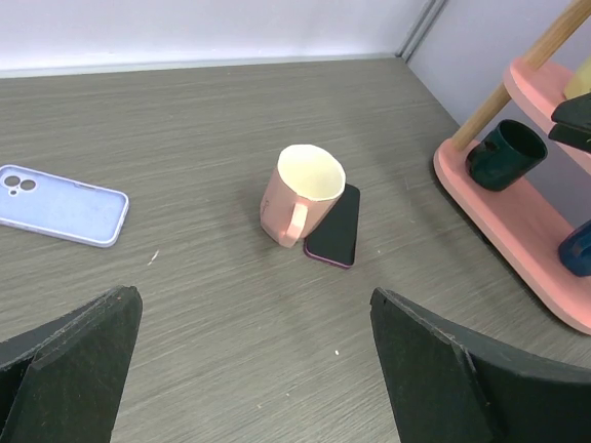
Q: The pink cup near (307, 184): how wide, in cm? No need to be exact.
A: I'd put it at 7 centimetres.
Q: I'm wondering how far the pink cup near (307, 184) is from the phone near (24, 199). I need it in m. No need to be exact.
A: About 0.32 metres apart.
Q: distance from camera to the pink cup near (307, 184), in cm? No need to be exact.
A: Estimated at 47 centimetres.
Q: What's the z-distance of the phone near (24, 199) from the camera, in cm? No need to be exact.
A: Estimated at 46 centimetres.
